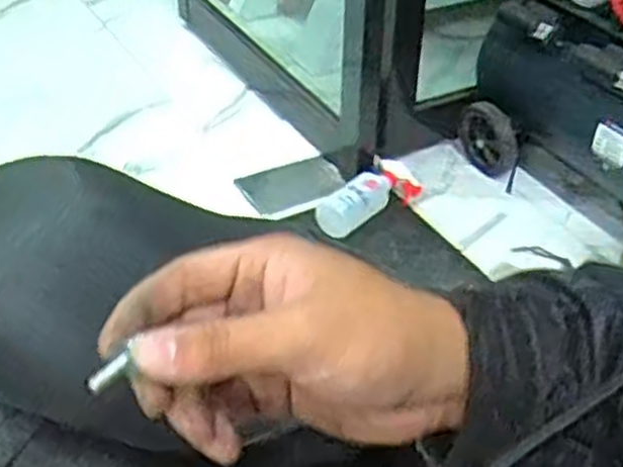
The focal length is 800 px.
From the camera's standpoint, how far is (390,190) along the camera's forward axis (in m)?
1.367

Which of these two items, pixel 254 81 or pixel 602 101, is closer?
pixel 602 101

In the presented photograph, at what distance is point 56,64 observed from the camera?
179.7 cm

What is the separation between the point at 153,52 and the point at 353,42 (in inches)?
26.08

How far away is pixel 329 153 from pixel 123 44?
2.165 feet

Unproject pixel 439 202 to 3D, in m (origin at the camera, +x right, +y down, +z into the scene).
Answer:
(0.225, -0.054, 1.393)

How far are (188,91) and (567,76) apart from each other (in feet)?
2.748

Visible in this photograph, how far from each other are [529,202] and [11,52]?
1.193 m

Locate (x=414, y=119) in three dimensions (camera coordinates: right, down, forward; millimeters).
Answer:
(194, -215, 1499)

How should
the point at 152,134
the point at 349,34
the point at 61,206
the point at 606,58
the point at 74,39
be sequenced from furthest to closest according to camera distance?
the point at 74,39, the point at 152,134, the point at 349,34, the point at 606,58, the point at 61,206

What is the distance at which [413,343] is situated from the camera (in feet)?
1.057

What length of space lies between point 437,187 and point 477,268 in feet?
0.720

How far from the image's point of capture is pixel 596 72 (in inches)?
46.49

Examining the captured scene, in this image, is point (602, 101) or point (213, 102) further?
point (213, 102)

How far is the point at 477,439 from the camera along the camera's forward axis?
0.349 meters

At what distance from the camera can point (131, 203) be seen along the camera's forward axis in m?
0.746

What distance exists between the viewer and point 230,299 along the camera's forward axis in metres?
0.346

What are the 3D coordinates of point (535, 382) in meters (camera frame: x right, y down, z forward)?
(0.093, 0.062, 0.329)

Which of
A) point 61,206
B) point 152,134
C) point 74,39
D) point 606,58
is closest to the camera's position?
point 61,206

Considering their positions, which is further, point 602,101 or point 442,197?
point 442,197

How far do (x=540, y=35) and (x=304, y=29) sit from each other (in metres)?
0.666

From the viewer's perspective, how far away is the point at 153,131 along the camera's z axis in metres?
1.629

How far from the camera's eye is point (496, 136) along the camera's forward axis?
1.405m
